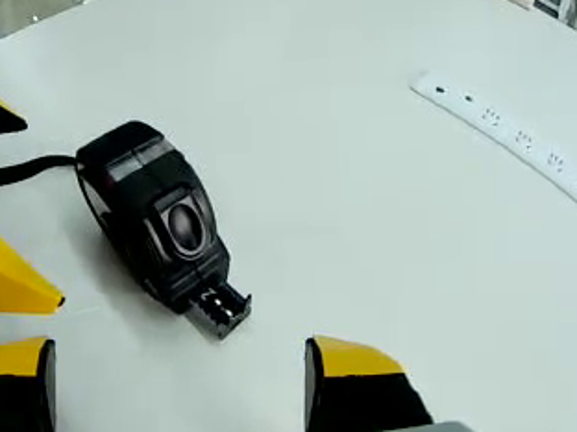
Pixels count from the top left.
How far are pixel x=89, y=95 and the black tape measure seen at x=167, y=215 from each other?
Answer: Roughly 231 millimetres
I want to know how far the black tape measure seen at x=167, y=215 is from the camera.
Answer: Roughly 170 millimetres
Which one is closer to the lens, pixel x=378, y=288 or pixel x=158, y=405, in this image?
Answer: Pixel x=158, y=405
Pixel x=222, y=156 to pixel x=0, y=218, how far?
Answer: Roughly 176 millimetres
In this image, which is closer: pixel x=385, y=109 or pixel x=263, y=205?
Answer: Pixel x=263, y=205
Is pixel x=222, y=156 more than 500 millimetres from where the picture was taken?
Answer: No
